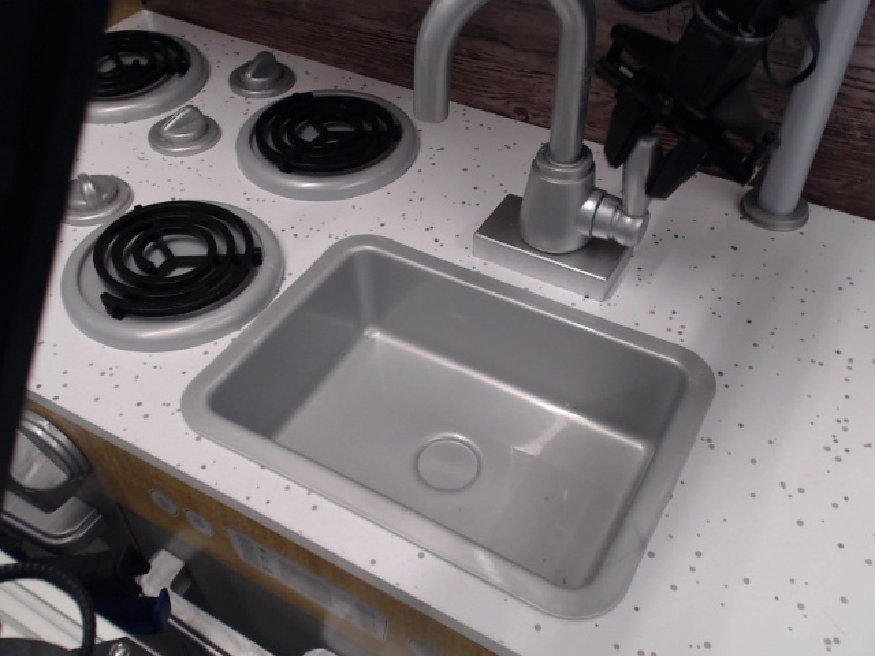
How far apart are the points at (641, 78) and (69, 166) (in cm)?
34.7
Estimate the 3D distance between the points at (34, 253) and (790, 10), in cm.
33.2
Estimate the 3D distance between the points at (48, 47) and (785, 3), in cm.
32.7
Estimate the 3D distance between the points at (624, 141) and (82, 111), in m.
0.354
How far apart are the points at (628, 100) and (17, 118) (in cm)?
35.2
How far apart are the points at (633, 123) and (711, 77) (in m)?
0.053
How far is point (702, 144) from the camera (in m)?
0.416
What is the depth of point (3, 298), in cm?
14.7
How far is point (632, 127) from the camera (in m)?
0.442
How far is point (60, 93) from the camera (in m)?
0.135
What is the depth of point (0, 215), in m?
0.138
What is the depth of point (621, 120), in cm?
44.2
